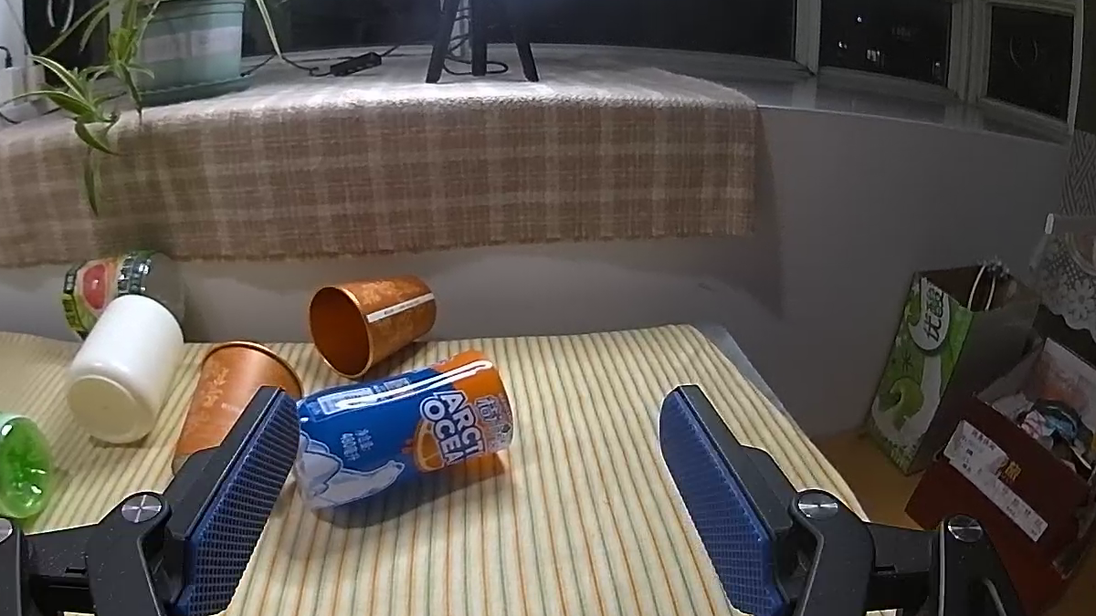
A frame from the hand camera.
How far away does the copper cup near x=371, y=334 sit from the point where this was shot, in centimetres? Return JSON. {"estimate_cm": 38.1}
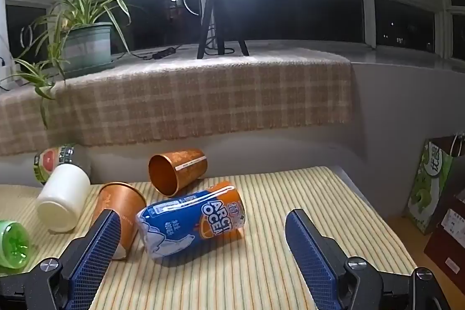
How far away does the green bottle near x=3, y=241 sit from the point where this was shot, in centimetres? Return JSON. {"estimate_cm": 22.8}
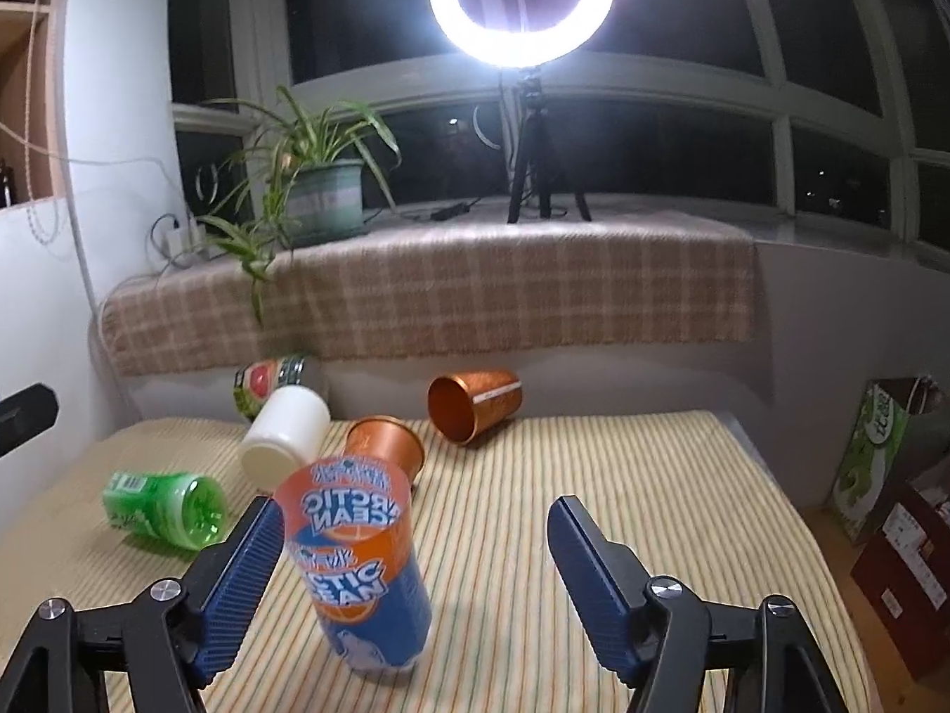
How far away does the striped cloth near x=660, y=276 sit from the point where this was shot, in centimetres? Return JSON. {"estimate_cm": 40.7}
